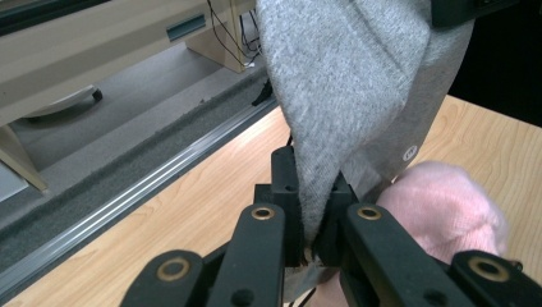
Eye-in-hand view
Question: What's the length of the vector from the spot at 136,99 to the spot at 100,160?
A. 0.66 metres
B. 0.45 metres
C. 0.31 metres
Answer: B. 0.45 metres

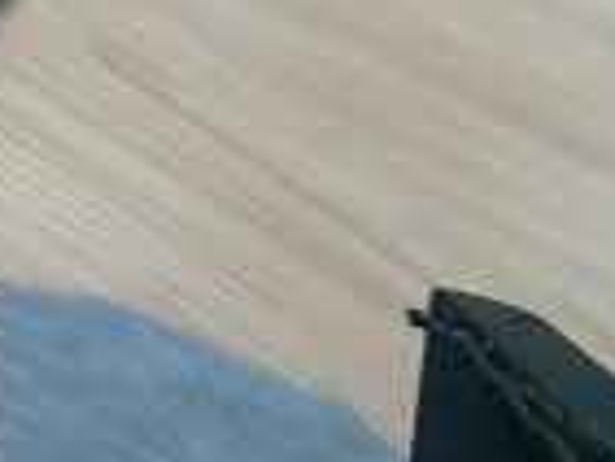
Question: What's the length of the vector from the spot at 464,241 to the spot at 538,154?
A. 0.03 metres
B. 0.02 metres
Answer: A. 0.03 metres

